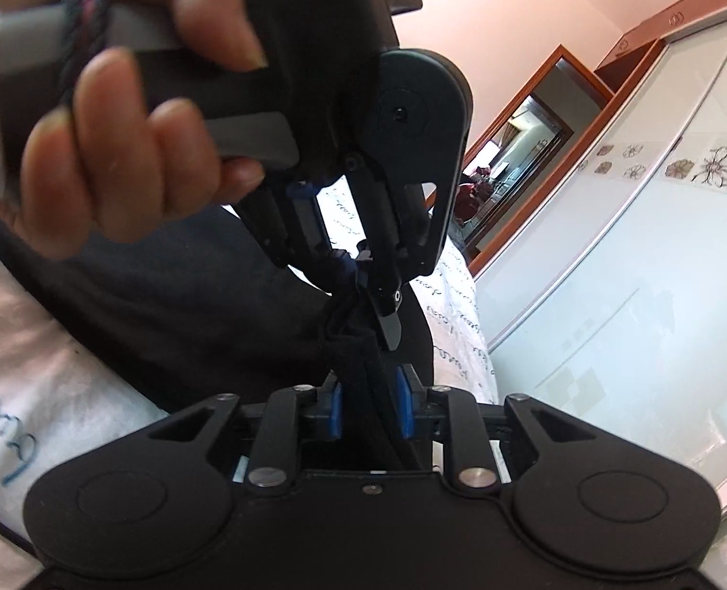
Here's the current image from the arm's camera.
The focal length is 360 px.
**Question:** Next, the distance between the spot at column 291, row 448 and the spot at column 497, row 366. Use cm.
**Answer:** 99.5 centimeters

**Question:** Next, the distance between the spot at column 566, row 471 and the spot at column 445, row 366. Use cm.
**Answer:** 27.1 centimeters

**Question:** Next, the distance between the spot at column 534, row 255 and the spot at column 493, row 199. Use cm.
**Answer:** 314.6 centimeters

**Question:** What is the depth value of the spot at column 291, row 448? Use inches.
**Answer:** 2.6 inches

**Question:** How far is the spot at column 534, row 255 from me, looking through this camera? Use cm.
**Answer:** 133.0 centimeters

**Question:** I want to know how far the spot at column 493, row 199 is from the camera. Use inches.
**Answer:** 163.3 inches

